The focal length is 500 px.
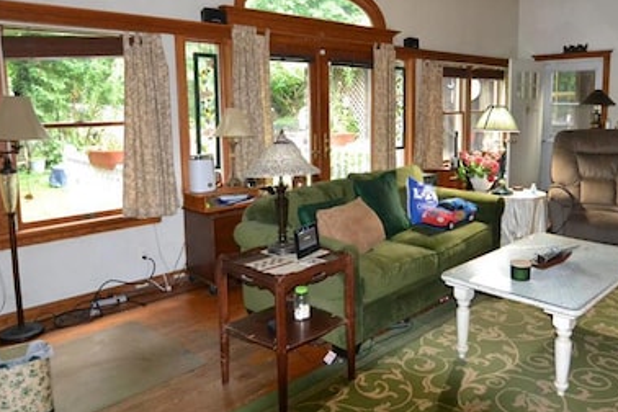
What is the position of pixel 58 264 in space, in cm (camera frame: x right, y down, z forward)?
(-171, 38, 377)

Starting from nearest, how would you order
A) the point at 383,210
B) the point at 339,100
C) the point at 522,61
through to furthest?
the point at 383,210
the point at 339,100
the point at 522,61

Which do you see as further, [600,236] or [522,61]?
[522,61]

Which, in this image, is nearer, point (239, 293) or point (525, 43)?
point (239, 293)

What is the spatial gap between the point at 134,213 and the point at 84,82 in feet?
3.32

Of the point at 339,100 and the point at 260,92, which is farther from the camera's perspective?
the point at 339,100

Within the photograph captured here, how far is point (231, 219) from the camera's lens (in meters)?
3.94

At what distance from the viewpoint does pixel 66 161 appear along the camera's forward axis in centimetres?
384

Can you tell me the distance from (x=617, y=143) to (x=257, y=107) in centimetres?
334

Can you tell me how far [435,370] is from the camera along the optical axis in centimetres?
273

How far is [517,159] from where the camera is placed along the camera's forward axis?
6.60 metres

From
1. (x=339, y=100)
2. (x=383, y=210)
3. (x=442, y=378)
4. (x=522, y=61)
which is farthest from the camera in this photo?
(x=522, y=61)

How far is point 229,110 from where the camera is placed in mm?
3899

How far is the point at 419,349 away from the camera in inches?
117

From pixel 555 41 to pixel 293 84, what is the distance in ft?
13.8

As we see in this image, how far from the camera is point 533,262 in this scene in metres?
2.85

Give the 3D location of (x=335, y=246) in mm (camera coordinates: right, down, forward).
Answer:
(161, 214, 2770)

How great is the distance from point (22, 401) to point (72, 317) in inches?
48.8

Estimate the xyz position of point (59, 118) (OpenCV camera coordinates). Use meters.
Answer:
(-1.73, -0.63, 3.73)

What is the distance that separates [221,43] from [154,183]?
4.14 feet

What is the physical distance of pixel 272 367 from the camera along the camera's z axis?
2.92m

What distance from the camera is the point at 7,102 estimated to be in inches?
121

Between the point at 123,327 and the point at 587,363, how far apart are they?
9.52 ft
